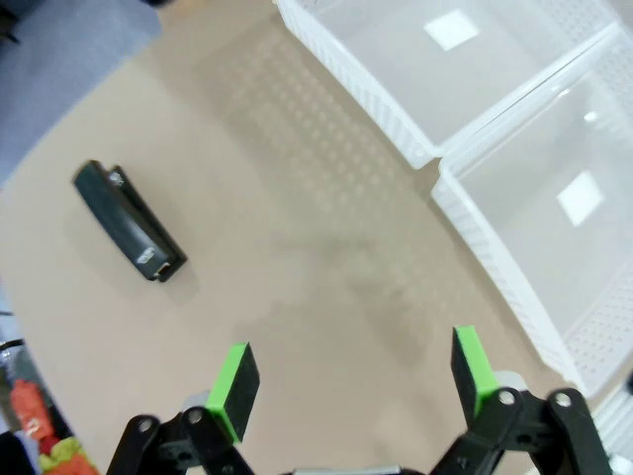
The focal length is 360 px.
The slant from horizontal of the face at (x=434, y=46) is 0°.
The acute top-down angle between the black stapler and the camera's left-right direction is 48°.
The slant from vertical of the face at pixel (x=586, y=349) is 7°.
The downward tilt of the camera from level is 84°.
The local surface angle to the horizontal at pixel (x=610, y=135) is 1°.
